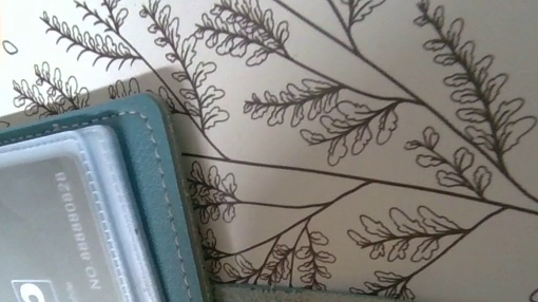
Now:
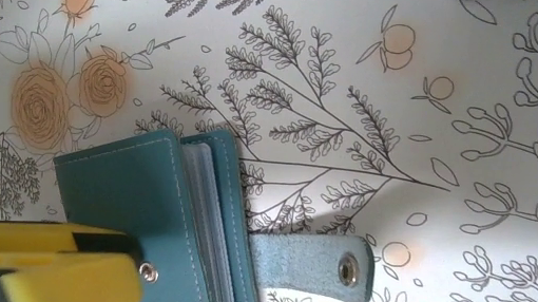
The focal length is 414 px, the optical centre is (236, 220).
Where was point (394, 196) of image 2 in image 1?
[506, 246]
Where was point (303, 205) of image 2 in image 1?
[312, 247]
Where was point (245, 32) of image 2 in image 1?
out of view
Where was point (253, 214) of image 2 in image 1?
[222, 256]
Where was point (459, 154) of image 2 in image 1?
out of view
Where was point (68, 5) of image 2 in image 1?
out of view
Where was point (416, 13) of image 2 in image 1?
out of view
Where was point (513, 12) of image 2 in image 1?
out of view
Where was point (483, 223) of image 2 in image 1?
out of view
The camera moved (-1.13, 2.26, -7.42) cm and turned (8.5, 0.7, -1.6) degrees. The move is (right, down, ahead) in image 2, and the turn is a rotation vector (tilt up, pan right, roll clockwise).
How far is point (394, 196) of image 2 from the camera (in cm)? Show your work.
Match in image 1: (506, 246)
Lens distortion: small
With the camera's turn undone = (506, 246) rotated by (-8.5, -0.7, 1.6) degrees = (503, 316)
Parallax in y = 316 - 196 = 120 px
Pixels from centre = 316 - 220 = 96 px
Depth = (focal length · move down - pixels from centre · move ahead) / parallax = (414 · 2.26 - 96 · (-7.42)) / 120 = (935.64 - (-712.32)) / 120 = 1647.96 / 120 = 13.7 cm
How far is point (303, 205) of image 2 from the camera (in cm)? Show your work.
Match in image 1: (312, 247)
Lens distortion: small
With the camera's turn undone = (312, 247) rotated by (-8.5, -0.7, 1.6) degrees = (307, 312)
Parallax in y = 312 - 205 = 107 px
Pixels from centre = 312 - 220 = 92 px
Depth = (focal length · move down - pixels from centre · move ahead) / parallax = (414 · 2.26 - 92 · (-7.42)) / 107 = (935.64 - (-682.64)) / 107 = 1618.28 / 107 = 15.1 cm
